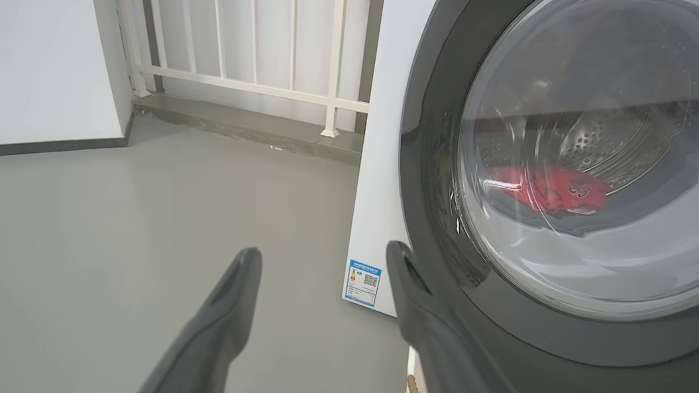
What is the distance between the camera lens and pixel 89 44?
1.083 metres

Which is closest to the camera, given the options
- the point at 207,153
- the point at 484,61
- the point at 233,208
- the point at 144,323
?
the point at 484,61

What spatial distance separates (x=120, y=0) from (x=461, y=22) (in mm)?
1478

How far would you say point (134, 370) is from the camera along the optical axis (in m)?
0.511

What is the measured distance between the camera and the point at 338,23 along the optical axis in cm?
108.3

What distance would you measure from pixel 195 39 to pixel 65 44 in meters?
0.453

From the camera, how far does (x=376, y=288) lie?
65.1 centimetres

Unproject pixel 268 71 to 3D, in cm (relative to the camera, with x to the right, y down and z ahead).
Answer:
(-32.4, -49.7, 127.6)

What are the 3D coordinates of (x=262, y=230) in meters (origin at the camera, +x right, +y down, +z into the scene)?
(-0.237, 0.094, 0.875)

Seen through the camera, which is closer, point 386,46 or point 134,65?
point 386,46

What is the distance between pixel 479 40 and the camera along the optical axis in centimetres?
39.5

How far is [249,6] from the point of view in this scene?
117.5cm

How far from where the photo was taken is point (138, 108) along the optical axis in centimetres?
142.1

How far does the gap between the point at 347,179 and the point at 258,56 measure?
1.975 feet

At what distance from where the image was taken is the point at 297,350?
58.8 centimetres

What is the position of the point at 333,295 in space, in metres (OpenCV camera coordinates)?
(-0.036, 0.215, 0.713)

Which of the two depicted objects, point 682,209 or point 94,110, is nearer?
point 682,209

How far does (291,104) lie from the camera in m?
1.372

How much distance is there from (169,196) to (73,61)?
2.185 feet

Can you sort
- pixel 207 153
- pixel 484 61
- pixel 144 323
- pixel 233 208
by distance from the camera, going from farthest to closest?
1. pixel 207 153
2. pixel 233 208
3. pixel 144 323
4. pixel 484 61

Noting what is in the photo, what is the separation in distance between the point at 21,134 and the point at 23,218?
55.7 centimetres

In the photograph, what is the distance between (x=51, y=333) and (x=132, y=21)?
4.234 ft

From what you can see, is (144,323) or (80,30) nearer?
(144,323)
